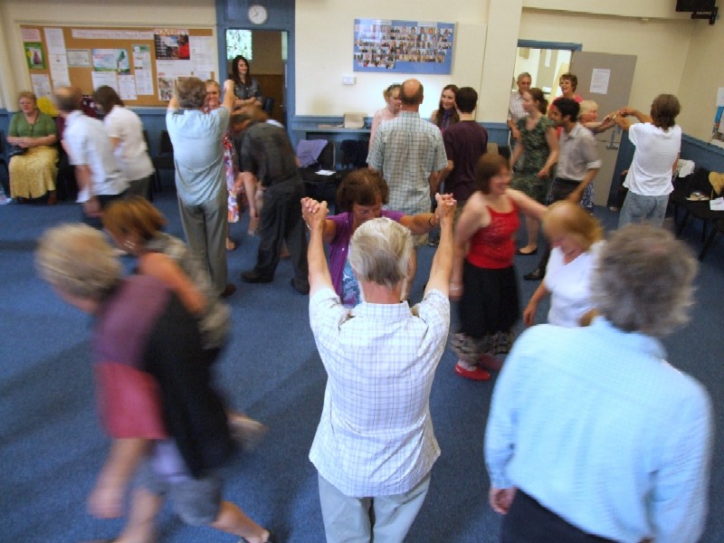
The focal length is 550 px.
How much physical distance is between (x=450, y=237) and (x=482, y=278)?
3.83 feet

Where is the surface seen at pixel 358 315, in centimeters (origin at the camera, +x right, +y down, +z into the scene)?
(-1, 11, 134)

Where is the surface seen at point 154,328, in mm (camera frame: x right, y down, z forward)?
(-495, 135, 1305)

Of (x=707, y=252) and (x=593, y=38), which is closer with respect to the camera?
(x=707, y=252)

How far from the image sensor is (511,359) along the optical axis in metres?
1.24

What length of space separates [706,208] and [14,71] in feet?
26.7

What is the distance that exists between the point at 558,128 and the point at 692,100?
11.6ft

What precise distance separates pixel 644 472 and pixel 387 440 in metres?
0.59

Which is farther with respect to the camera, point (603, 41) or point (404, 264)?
point (603, 41)

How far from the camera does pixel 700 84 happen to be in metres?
6.76

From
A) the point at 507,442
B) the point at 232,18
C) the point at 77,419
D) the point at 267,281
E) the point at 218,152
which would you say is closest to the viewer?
the point at 507,442

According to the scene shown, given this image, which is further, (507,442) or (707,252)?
(707,252)

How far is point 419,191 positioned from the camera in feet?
12.0

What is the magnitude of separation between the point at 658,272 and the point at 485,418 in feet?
6.46

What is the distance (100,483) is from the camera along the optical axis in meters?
1.43

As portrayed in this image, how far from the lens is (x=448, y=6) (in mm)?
6699

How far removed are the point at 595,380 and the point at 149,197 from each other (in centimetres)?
609

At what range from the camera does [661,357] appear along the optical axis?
1075 mm

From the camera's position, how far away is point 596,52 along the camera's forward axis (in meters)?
6.97

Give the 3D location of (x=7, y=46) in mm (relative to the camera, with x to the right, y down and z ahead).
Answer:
(-4302, -2730, 6645)

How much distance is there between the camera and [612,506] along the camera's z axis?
44.3 inches

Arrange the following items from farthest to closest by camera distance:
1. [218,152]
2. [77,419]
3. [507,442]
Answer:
1. [218,152]
2. [77,419]
3. [507,442]

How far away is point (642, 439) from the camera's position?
1046mm
